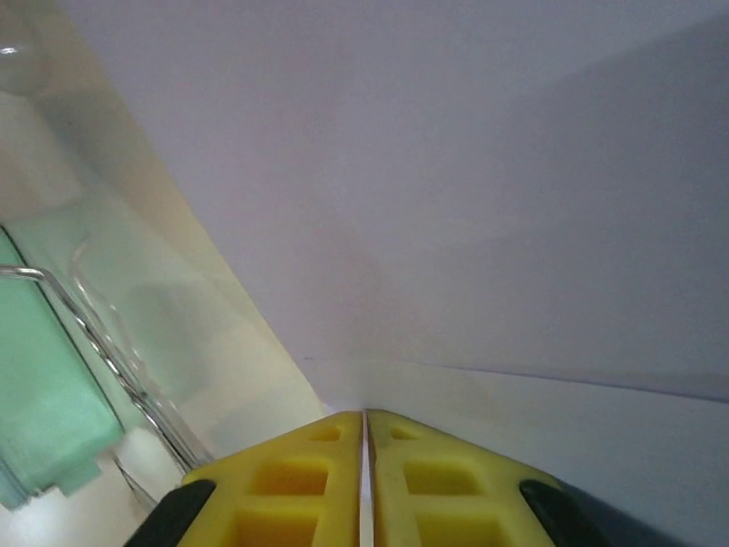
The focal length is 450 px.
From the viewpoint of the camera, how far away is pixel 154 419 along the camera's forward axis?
9.78 inches

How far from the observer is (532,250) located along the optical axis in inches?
1.98

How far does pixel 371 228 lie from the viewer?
6.6cm

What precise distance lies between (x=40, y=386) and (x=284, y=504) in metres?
0.401

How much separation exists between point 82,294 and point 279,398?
0.193 metres

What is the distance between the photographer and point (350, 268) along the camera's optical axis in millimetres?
75

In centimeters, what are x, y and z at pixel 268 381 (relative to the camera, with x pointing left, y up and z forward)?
(2.8, -3.2, 13.2)

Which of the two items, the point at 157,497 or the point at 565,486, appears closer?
the point at 565,486

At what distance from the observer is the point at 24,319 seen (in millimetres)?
368

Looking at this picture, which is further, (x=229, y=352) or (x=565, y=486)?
(x=229, y=352)

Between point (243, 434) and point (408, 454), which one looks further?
point (243, 434)

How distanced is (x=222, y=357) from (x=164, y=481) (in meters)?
0.287

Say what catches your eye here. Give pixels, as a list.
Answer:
- lilac paper [456, 171]

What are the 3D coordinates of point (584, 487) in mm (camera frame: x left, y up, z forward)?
(-31, -30, 62)

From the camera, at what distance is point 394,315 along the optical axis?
73 mm

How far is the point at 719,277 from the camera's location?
0.039 meters

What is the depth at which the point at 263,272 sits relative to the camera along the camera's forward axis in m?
0.096

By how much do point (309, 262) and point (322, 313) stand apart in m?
0.011
